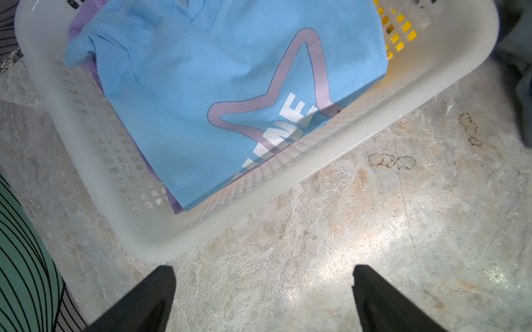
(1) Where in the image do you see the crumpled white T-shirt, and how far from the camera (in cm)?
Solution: Not in frame
